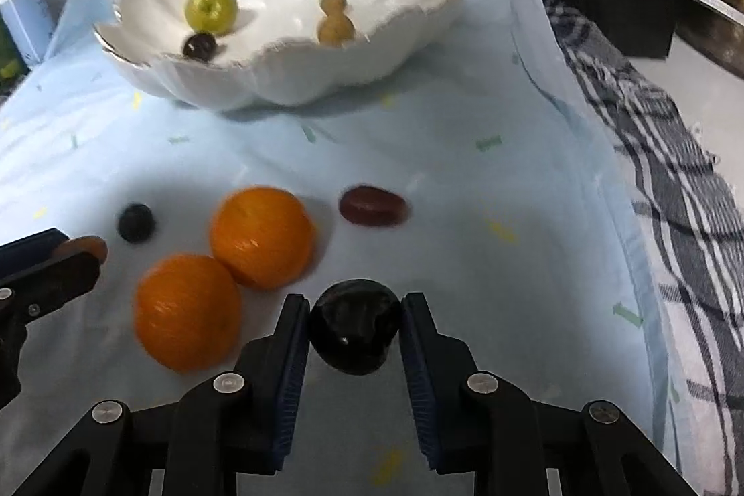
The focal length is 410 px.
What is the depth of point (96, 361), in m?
0.151
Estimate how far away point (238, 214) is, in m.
0.163
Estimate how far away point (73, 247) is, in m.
0.146
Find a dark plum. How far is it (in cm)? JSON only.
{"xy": [355, 326], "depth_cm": 10.9}
